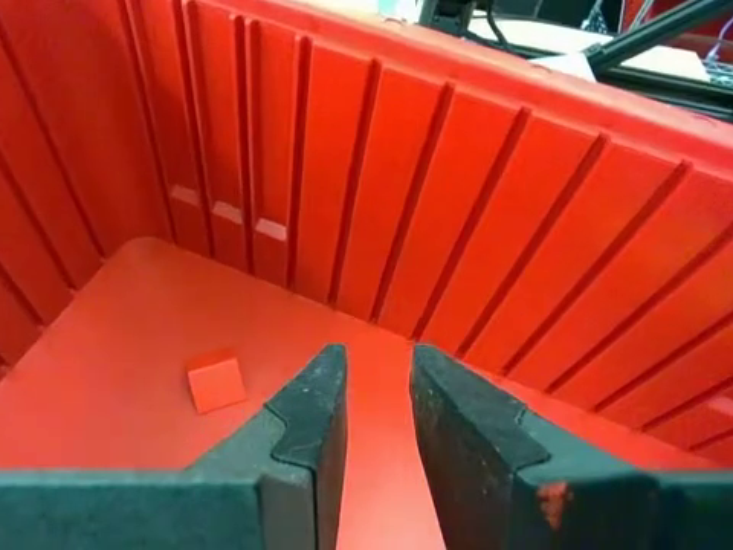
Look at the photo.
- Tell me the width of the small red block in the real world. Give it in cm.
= 3.2
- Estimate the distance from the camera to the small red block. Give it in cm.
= 30.8
